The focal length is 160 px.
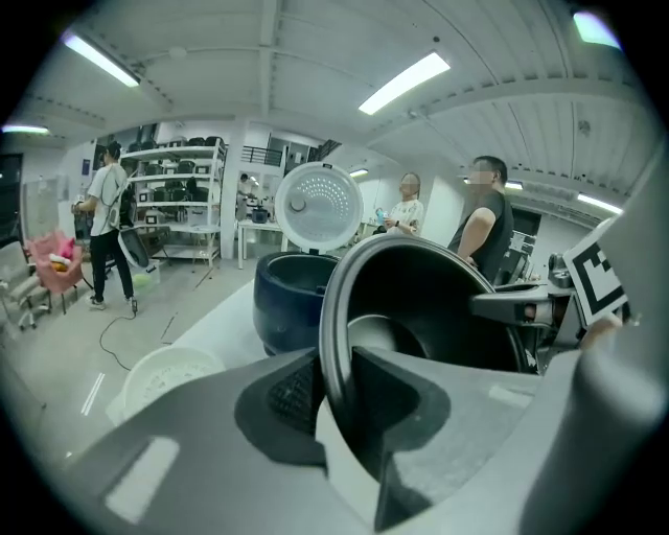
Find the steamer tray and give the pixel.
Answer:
(168, 373)

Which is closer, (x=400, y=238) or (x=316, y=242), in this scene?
(x=400, y=238)

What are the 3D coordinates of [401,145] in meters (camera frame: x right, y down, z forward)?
(1.321, -2.447, 2.505)

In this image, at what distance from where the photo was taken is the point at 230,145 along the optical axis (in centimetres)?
198.9

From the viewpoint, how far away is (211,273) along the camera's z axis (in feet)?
6.599

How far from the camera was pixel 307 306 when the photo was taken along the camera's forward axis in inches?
9.70

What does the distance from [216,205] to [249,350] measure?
2.849 metres

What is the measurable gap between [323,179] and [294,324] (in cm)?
39.9

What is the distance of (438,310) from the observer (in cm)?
17.0

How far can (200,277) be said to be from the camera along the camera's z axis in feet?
5.990

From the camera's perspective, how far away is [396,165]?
11.071 feet

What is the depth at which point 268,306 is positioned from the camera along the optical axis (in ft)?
0.876

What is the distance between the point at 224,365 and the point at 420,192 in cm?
379.5

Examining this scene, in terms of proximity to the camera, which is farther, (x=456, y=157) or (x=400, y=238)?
(x=456, y=157)

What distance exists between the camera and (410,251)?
151mm

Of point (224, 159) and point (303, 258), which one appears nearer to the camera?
point (303, 258)

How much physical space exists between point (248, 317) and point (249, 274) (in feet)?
6.906

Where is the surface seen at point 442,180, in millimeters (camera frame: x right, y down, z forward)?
(2237, -1855, 2644)
